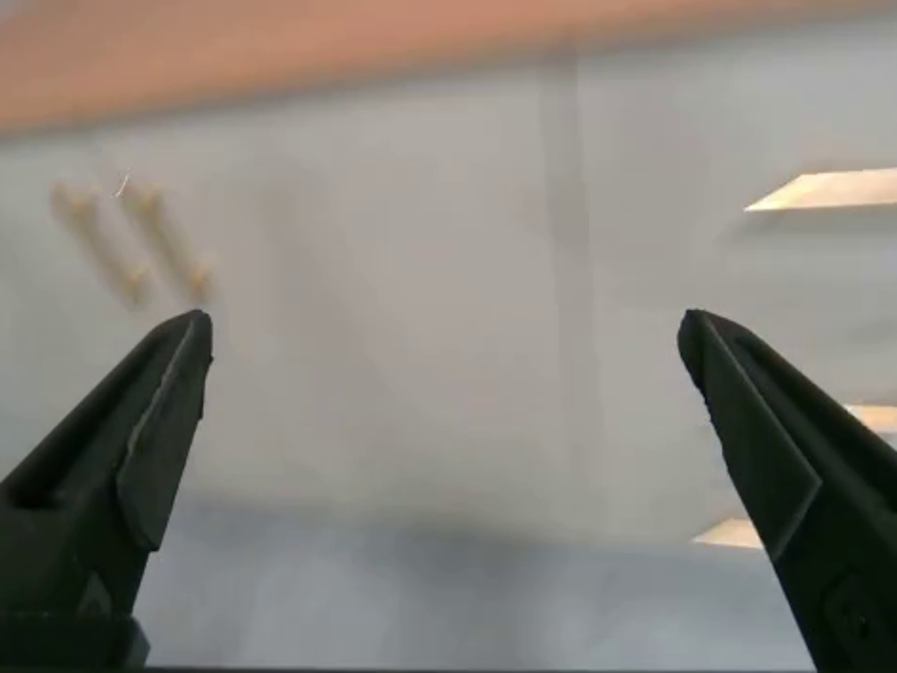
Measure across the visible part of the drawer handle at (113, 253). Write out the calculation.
Real size ≈ 13.0 cm
Edges: (59, 184), (145, 293)
Size in pixels = √((145 − 59)² + (293 − 184)²) = 139 px
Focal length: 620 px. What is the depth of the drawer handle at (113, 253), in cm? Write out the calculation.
Distance = focal length × real size ÷ size in pixels = 620 × 13.0 ÷ 139 = 58.0 cm
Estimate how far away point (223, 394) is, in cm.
74.6
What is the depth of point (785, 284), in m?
0.453
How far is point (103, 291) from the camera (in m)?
0.669
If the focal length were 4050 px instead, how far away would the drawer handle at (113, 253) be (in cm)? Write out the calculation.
Distance = focal length × real size ÷ size in pixels = 4050 × 13.0 ÷ 139 = 378.8 cm
